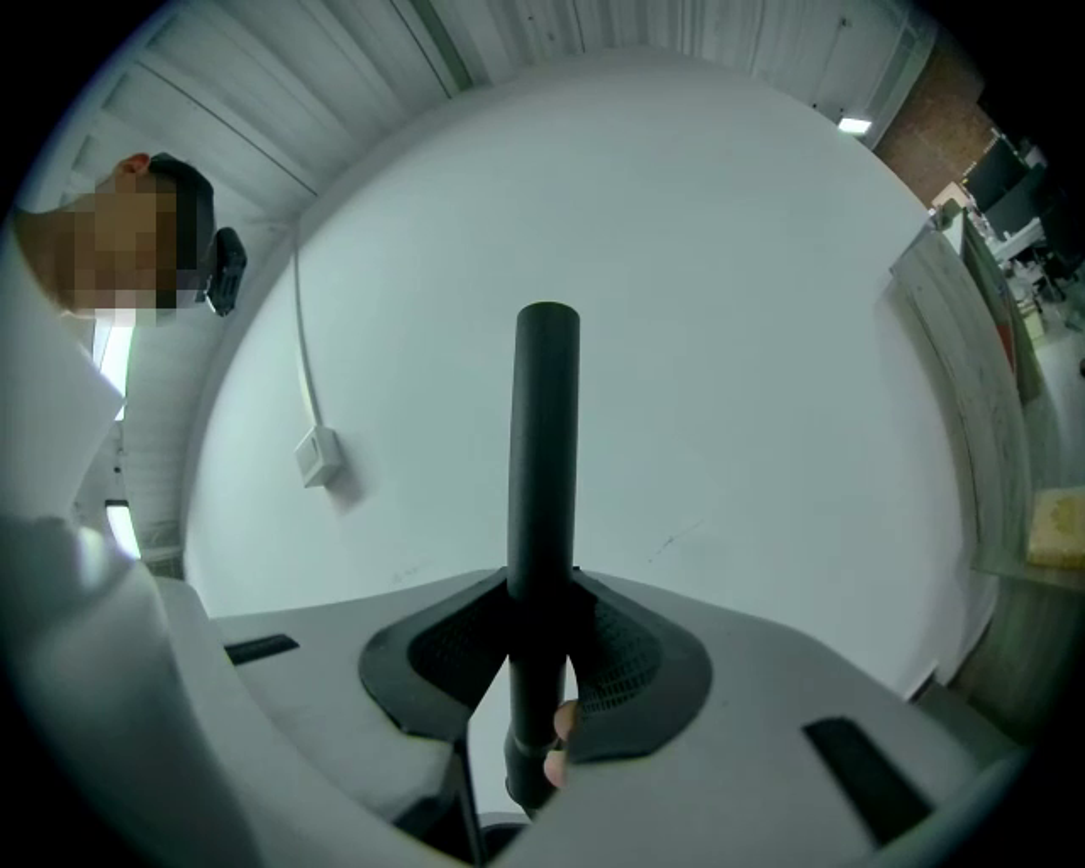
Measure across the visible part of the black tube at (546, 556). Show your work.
Real size ≈ 2.1 cm
Edges: (508, 555), (571, 557)
Size in the image = sqrt((571 - 508)^2 + (557 - 555)^2) = 63 px
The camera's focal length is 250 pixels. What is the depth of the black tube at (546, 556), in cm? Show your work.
Depth = focal length * real size / size in the image = 250 * 2.1 / 63 = 8.3 cm
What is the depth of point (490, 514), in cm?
33.1
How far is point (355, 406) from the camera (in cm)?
40.3
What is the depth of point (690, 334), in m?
0.294
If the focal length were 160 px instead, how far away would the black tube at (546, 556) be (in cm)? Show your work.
Depth = focal length * real size / size in the image = 160 * 2.1 / 63 = 5.3 cm
